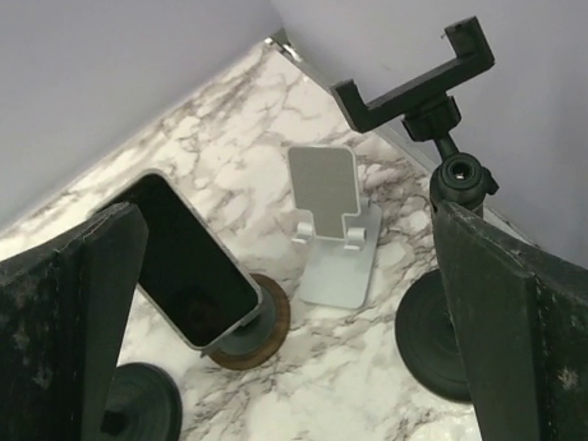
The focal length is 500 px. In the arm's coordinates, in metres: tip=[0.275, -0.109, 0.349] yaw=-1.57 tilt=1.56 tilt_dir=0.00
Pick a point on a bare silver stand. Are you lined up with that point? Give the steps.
Bare silver stand: at (334, 211)
Spot straight below the gripper: (430, 430)
Offset right in the picture ≈ -0.049 m
Offset up in the picture ≈ 0.166 m
Picture right, in the arm's axes = (cos(yaw), sin(yaw)) = (cos(-1.57), sin(-1.57)) = (0.001, -1.000)
Picture up, in the arm's axes = (-sin(yaw), cos(yaw)) = (1.000, 0.001)
Move = offset right × picture right + offset up × picture up = -0.049 × (0.001, -1.000) + 0.166 × (1.000, 0.001) = (0.166, 0.049) m
Target = tip + move = (0.275, -0.109) + (0.166, 0.049) = (0.441, -0.060) m
Length of the move = √(0.166² + 0.049²) = 0.173 m
Lined up (within 0.02 m)? 0.173 ≥ 0.02, so no
